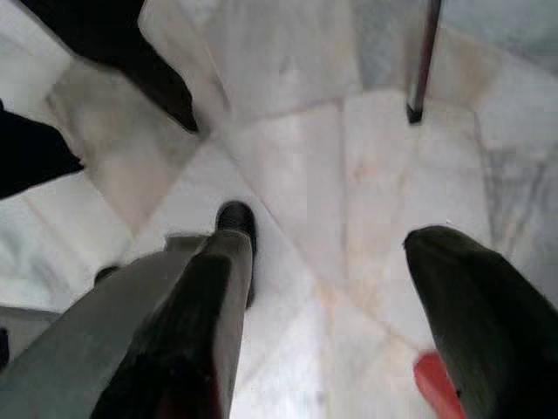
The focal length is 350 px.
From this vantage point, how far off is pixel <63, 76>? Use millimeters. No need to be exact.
653 mm
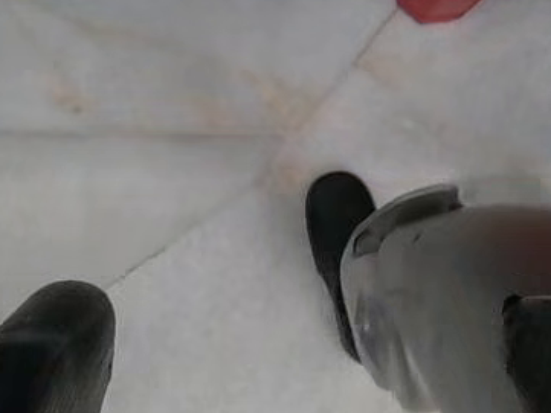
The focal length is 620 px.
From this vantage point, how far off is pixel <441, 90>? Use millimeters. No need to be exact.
614 mm
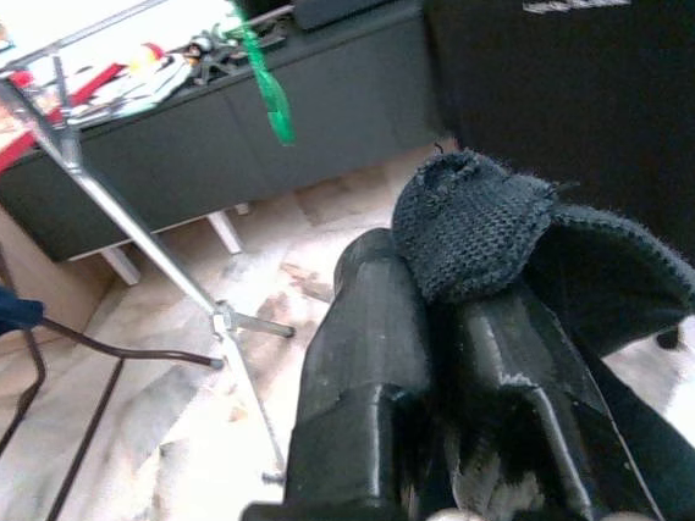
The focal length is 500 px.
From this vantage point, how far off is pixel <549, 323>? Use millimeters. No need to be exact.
61 mm
